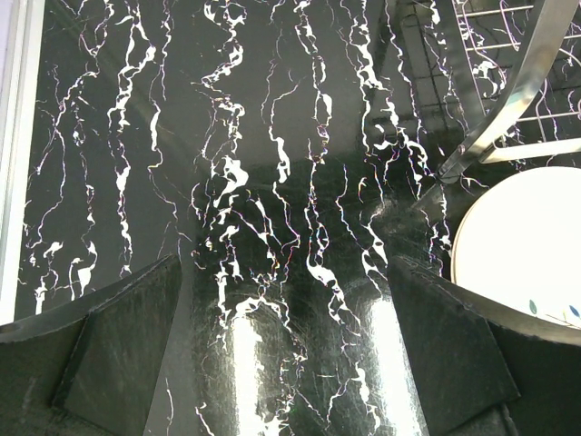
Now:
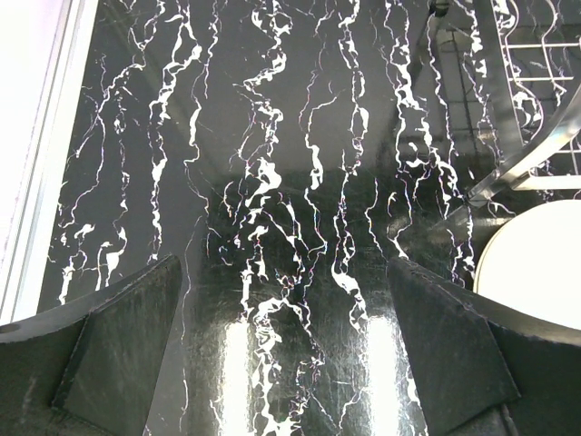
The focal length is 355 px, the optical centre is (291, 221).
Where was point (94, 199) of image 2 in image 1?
[60, 215]
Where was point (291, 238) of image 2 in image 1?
[263, 235]
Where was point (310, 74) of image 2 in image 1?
[268, 64]
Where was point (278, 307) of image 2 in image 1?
[255, 306]
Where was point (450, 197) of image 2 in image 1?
[422, 176]
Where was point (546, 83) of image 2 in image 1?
[510, 49]
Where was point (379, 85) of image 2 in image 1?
[340, 69]
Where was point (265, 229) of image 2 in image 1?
[236, 228]
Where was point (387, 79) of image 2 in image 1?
[348, 61]
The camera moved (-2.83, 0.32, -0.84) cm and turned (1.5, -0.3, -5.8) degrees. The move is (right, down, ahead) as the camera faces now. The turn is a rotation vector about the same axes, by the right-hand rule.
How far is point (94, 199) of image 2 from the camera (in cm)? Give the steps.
In image 1: (60, 215)
Lens distortion: small
Corrected for the turn = (60, 215) rotated by (-1.5, 0.3, 5.8) degrees = (64, 201)
Disparity in x = 64 - 94 = -30 px
Pixels from centre = 64 - 291 = -227 px
Depth = (focal length * move right - pixels from centre * move ahead) / disparity = (355 * (-2.83) - (-227) * (-0.84)) / (-30) = (-1004.65 - 190.68) / (-30) = -1195.33 / (-30) = 39.8 cm
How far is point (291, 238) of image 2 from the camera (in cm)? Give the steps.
In image 1: (263, 235)
Lens distortion: small
Corrected for the turn = (263, 235) rotated by (-1.5, 0.3, 5.8) degrees = (263, 241)
Disparity in x = 263 - 291 = -28 px
Pixels from centre = 263 - 291 = -28 px
Depth = (focal length * move right - pixels from centre * move ahead) / disparity = (355 * (-2.83) - (-28) * (-0.84)) / (-28) = (-1004.65 - 23.52) / (-28) = -1028.17 / (-28) = 36.7 cm
